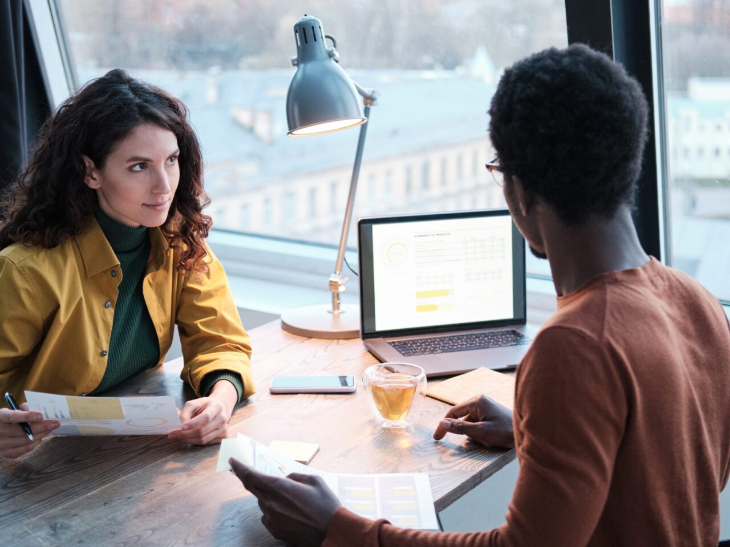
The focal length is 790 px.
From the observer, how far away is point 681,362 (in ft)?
3.00

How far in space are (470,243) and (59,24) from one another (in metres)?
2.17

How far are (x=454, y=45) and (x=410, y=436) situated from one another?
4.60ft

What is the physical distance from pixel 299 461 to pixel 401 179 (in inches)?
59.1

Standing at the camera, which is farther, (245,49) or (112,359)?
(245,49)

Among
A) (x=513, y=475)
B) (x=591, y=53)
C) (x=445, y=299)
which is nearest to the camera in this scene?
(x=591, y=53)

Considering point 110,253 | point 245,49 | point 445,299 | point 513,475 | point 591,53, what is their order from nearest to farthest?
point 591,53, point 110,253, point 445,299, point 513,475, point 245,49

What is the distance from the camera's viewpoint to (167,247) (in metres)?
1.68

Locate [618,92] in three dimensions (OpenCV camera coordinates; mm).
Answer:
(288, -207, 893)

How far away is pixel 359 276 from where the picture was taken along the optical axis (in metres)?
1.84

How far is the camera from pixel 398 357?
1728 millimetres

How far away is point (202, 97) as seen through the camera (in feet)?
9.59

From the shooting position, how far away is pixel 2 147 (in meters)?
2.58

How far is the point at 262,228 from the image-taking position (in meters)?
2.99

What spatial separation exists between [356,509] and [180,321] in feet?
2.42

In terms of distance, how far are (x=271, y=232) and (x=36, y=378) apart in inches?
61.0

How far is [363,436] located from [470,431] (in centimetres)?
19

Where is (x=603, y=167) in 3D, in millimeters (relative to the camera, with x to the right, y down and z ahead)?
(272, -121, 896)

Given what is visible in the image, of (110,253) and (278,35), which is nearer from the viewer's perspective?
(110,253)

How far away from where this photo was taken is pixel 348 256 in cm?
282

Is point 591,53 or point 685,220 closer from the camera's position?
point 591,53

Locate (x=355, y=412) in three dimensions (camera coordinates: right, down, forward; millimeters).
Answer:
(-18, 265, 1492)

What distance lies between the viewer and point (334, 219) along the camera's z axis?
112 inches
